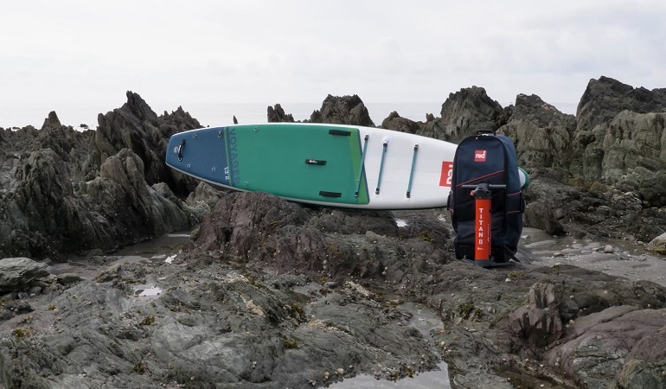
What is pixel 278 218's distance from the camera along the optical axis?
32.5 feet

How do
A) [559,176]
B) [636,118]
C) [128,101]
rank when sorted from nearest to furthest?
[559,176] → [636,118] → [128,101]

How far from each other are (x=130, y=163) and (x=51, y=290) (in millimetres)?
5788

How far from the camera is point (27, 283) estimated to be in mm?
7430

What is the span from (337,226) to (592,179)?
9603 mm

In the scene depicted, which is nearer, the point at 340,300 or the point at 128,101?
the point at 340,300

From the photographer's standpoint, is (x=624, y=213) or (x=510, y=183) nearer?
(x=510, y=183)

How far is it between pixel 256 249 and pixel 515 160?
385cm

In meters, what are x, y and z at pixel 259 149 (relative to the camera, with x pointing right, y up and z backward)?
(-1.30, 0.79, -11.66)

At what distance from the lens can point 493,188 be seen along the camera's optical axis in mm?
8625

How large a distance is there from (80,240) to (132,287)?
381 cm

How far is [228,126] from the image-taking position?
11984 mm

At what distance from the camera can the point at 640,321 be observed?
5555 mm

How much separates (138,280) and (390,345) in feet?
11.3

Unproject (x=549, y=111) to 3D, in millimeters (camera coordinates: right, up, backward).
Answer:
(9404, 3585, -28422)

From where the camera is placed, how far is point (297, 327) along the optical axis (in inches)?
245

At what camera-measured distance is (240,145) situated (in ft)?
39.0

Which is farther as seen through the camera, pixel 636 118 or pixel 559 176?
pixel 636 118

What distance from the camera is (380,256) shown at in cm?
867

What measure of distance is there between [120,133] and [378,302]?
1554cm

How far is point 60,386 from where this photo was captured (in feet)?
14.9

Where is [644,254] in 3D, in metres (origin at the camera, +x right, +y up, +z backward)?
(4.70, -0.91, -9.88)

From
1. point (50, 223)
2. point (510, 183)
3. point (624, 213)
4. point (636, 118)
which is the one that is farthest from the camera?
point (636, 118)
